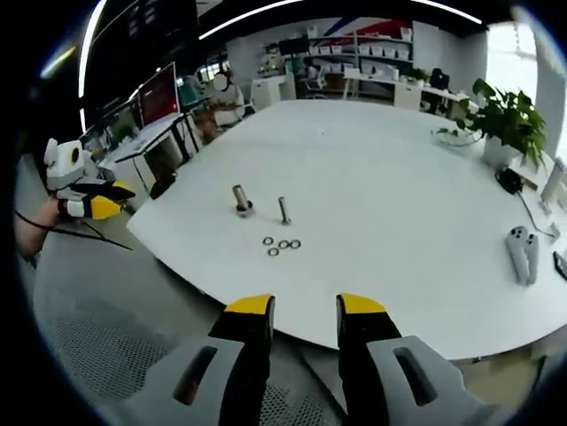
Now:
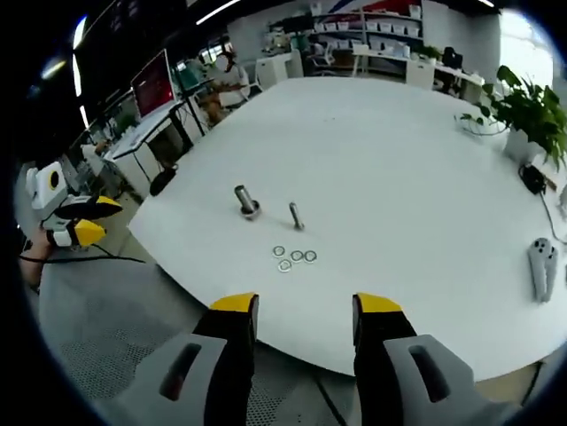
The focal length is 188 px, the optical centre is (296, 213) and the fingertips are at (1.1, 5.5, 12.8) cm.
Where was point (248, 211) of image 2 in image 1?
[242, 209]
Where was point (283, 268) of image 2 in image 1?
[271, 255]
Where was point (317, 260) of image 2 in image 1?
[302, 247]
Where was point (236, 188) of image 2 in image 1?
[234, 187]
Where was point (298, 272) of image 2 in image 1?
[285, 258]
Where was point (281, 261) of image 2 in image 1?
[270, 249]
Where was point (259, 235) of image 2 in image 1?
[250, 229]
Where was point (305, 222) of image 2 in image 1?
[291, 217]
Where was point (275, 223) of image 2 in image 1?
[266, 219]
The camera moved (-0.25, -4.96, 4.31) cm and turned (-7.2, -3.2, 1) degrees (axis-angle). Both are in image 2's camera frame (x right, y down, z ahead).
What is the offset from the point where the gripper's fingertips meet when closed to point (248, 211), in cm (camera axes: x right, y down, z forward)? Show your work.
Same point in image 1: (242, 209)
Lens distortion: small
Corrected for the turn = (242, 209) rotated by (7.2, 3.2, -1) degrees = (252, 186)
Shift in y = 186 − 211 = -25 px
Pixels from centre = 186 − 213 = -27 px
Depth = (focal length × move down − pixels from centre × move ahead) ÷ shift = (188 × (-4.96) − (-27) × 4.31) ÷ (-25) = (-932.48 − (-116.37)) ÷ (-25) = -816.11 ÷ (-25) = 32.6 cm
Right of the camera ≈ -8.5 cm
Down from the camera ≈ -0.2 cm
Offset = (right, down, depth) − fingertips = (-8.5, -0.2, 32.6) − (1.1, 5.5, 12.8) = (-9.6, -5.7, 19.8) cm
Between the fingers? no
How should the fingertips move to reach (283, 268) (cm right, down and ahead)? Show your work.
Same point in image 1: (271, 255)
Lens distortion: small
Corrected for the turn = (271, 255) rotated by (7.2, 3.2, -1) degrees = (283, 231)
Shift in y = 231 − 268 = -37 px
Pixels from centre = 231 − 213 = 18 px
Depth = (focal length × move down − pixels from centre × move ahead) ÷ shift = (188 × (-4.96) − 18 × 4.31) ÷ (-37) = (-932.48 − 77.58) ÷ (-37) = -1010.06 ÷ (-37) = 27.3 cm
Right of the camera ≈ -2.0 cm
Down from the camera ≈ 8.4 cm
Offset = (right, down, depth) − fingertips = (-2.0, 8.4, 27.3) − (1.1, 5.5, 12.8) = (-3.1, 2.9, 14.5) cm
Between the fingers? no
